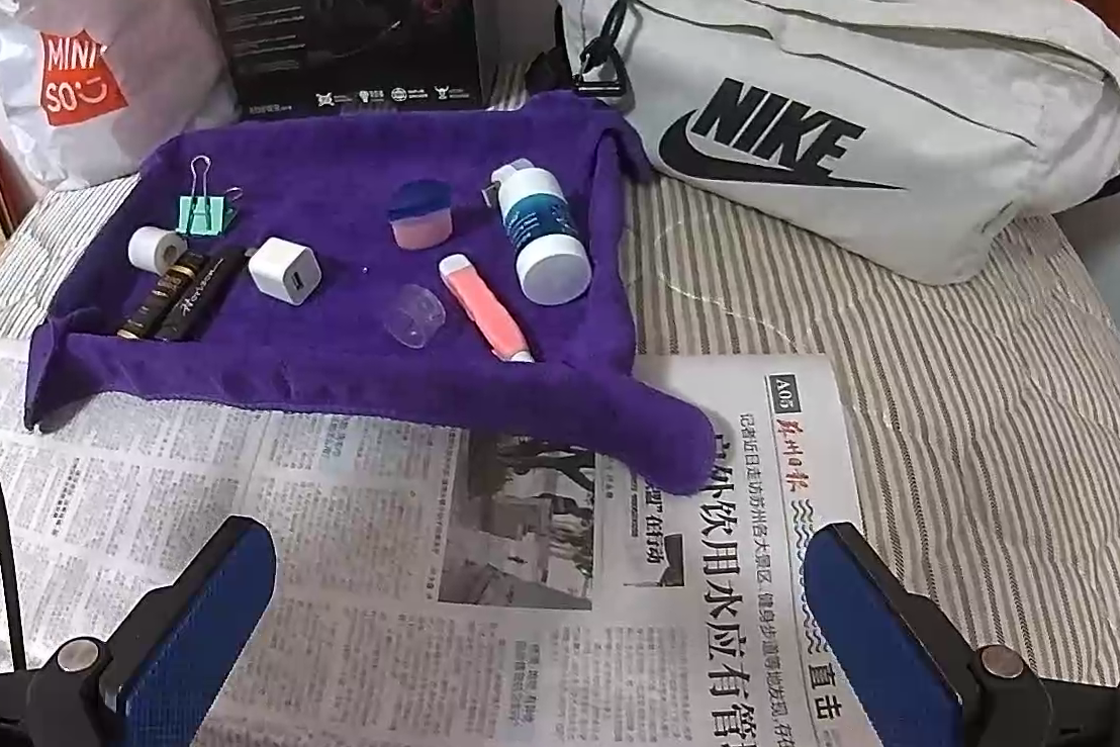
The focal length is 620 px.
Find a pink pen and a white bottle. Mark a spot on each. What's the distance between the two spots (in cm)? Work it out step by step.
Pink pen: pixel (457, 271), depth ≈ 31.9 cm
White bottle: pixel (553, 262), depth ≈ 29.5 cm
Offset across the image ≈ 4.9 cm
Depth offset = 31.9 - 29.5 = 2.4 cm
Distance = √(offset across the image² + depth offset²) = √(4.9² + 2.4²) = 5.5 cm
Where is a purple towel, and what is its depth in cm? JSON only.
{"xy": [316, 184], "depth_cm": 39.5}
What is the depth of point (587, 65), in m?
0.333
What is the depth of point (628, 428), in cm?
24.8
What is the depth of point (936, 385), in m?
0.280
